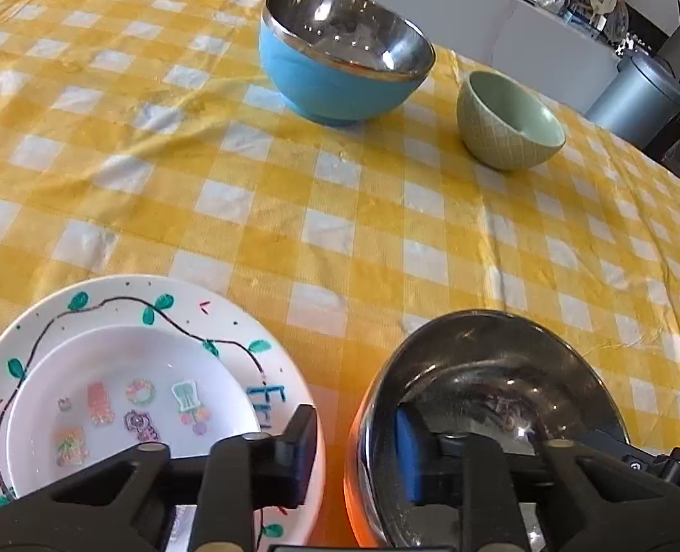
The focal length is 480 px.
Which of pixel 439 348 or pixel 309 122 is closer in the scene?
pixel 439 348

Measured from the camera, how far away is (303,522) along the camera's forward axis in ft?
0.54

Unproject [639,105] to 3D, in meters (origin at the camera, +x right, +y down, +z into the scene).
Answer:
(0.998, -0.591, 1.315)

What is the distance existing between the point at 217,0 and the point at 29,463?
44.2cm

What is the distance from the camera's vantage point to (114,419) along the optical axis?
0.543 ft

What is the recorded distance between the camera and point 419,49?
1.086 ft

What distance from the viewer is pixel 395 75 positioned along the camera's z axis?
28.6cm

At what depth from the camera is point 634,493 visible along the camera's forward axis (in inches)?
2.77

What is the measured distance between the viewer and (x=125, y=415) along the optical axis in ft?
0.55

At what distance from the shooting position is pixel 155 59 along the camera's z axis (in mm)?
328

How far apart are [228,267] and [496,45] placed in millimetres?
1547

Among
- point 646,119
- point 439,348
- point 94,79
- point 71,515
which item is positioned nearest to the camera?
point 71,515

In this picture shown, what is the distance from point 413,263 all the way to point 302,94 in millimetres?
134

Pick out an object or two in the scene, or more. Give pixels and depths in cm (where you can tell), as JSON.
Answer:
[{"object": "larger painted plate", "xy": [37, 335], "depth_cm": 17.1}, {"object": "grey bin", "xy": [639, 97], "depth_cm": 130.2}, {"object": "small white plate", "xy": [127, 419], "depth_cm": 16.7}, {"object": "blue bowl", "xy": [340, 58]}, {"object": "green bowl", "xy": [507, 123]}]

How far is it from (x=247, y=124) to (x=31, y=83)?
16.7cm

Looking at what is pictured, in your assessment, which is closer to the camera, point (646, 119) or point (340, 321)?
point (340, 321)

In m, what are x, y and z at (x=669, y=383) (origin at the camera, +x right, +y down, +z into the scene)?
(0.270, 0.086, 0.319)

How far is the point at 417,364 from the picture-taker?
0.585 ft
